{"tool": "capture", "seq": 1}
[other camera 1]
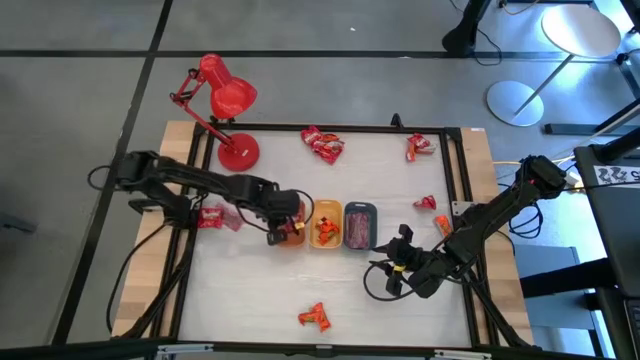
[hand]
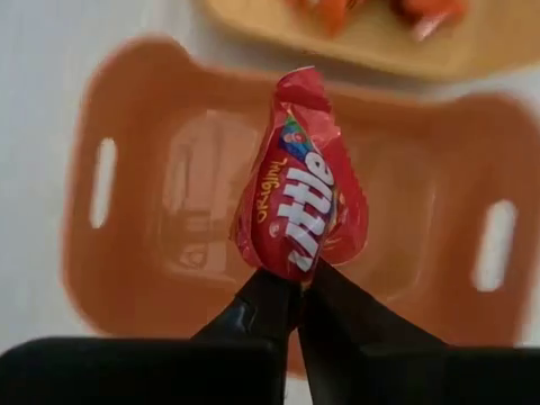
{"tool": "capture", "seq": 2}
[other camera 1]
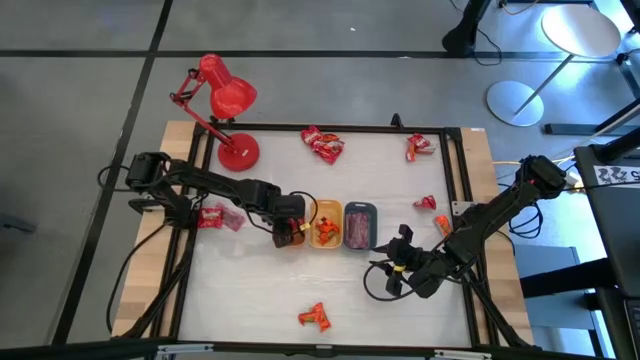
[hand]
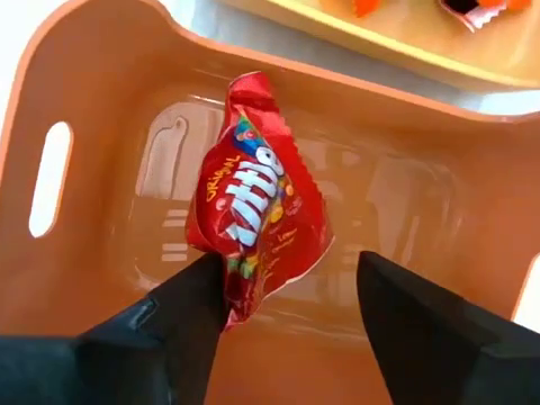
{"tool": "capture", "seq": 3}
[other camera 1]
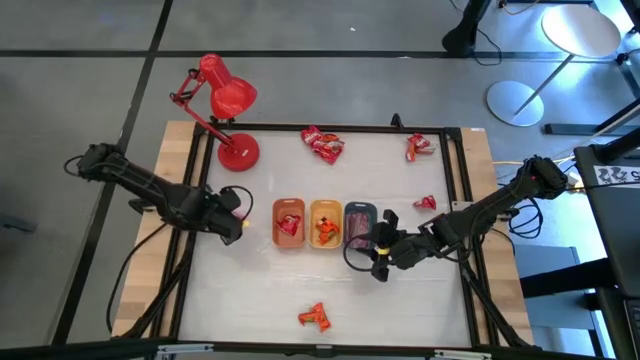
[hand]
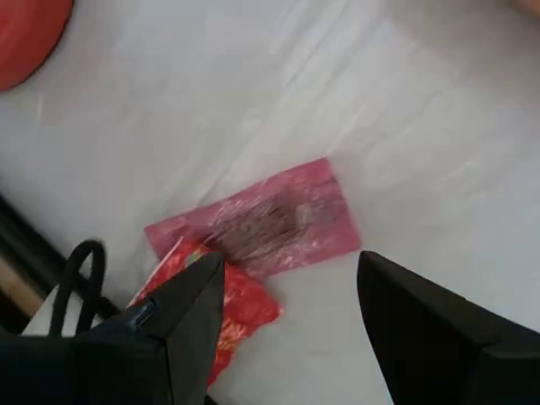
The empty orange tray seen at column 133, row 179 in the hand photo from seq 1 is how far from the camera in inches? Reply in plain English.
The camera is 6.1 in from the empty orange tray seen at column 133, row 179 in the hand photo from seq 1.

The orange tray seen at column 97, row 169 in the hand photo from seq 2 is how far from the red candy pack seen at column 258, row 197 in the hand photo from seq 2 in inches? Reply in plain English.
Around 2.4 in, point to point.

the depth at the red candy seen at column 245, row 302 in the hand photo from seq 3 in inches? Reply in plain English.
The red candy seen at column 245, row 302 in the hand photo from seq 3 sits about 7.7 in away.

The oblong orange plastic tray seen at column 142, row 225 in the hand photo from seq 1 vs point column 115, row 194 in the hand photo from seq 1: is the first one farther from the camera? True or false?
True

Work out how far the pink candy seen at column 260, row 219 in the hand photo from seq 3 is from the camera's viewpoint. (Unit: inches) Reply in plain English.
7.8 in or so.

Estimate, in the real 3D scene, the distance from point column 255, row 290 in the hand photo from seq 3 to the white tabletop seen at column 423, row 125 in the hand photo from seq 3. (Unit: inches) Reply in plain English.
Around 4.8 in, point to point.

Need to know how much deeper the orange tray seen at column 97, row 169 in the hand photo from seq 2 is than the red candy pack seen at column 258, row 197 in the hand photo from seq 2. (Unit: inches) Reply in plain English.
1.0 in more distance.

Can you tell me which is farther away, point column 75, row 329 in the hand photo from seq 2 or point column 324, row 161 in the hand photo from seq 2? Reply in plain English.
Point column 324, row 161 in the hand photo from seq 2, I'd say.

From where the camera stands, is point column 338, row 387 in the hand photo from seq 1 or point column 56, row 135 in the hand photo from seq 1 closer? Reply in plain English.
The nearer one is point column 338, row 387 in the hand photo from seq 1.

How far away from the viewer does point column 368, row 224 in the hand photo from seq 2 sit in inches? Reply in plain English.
Depth: 5.8 in.

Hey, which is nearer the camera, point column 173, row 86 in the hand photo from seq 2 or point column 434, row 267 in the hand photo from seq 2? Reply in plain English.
It's point column 173, row 86 in the hand photo from seq 2.

